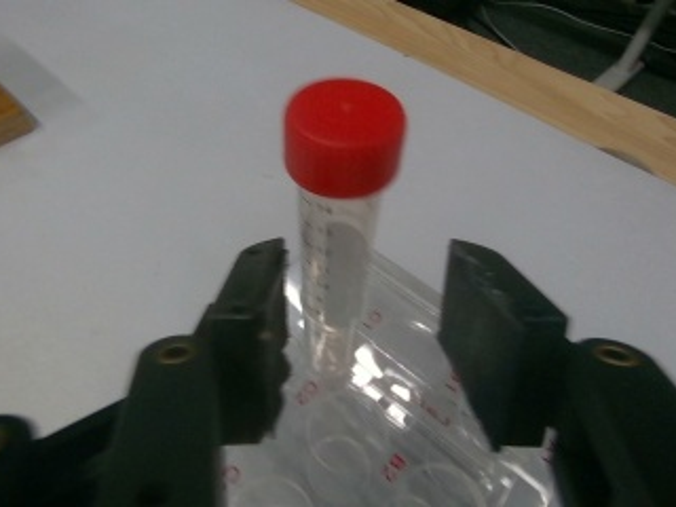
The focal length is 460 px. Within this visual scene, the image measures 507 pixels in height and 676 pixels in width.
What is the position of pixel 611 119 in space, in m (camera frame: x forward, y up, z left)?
(0.318, 0.091, -0.186)

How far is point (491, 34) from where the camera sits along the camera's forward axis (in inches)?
60.53

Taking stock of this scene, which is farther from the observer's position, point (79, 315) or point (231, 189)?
point (231, 189)

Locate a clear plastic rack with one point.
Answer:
(381, 421)

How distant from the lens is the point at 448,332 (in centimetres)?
9.4

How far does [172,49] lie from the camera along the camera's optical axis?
0.313 meters

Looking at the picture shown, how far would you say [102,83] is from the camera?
0.941ft

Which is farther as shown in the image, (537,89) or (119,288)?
(537,89)

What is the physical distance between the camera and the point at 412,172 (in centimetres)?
25.0

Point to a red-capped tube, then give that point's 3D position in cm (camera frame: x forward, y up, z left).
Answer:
[345, 199], at (7.7, 0.9, -0.1)

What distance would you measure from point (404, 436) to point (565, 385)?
0.102 meters

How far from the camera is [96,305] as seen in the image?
0.192m

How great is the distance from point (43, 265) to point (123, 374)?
0.072 metres

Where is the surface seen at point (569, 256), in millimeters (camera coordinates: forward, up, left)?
(221, -1, -109)

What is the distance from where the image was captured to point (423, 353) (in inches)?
7.28

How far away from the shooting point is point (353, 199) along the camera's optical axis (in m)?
0.077

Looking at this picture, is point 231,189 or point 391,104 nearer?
point 391,104

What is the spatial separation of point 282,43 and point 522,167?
7.34 inches

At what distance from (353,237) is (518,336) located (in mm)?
34
